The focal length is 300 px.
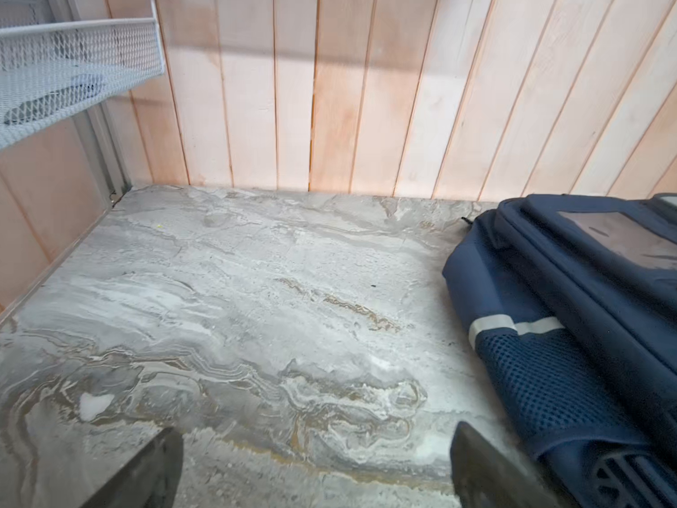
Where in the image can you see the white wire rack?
(9, 82)

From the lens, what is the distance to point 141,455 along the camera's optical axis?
2.84 inches

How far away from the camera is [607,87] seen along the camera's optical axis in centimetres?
44.2

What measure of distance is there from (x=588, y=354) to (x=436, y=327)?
100mm

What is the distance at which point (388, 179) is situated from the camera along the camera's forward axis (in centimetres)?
47.2

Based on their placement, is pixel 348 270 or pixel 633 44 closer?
pixel 348 270

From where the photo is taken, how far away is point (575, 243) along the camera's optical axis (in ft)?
0.82

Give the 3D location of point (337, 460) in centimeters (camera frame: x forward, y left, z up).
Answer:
(17.9, 0.1, -11.7)

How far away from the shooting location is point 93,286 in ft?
0.84

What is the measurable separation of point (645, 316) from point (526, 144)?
348mm

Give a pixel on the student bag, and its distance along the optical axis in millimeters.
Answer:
[615, 338], 184 millimeters

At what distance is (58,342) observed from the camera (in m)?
0.21

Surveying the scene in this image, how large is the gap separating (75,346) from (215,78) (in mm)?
323

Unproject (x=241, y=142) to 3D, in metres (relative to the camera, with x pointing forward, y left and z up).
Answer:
(0.421, 0.138, 0.146)

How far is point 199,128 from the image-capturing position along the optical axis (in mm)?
406

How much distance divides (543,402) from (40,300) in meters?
0.38

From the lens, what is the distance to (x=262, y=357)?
0.22m

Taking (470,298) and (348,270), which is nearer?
(470,298)

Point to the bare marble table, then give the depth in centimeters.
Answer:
(241, 293), 27.2 centimeters
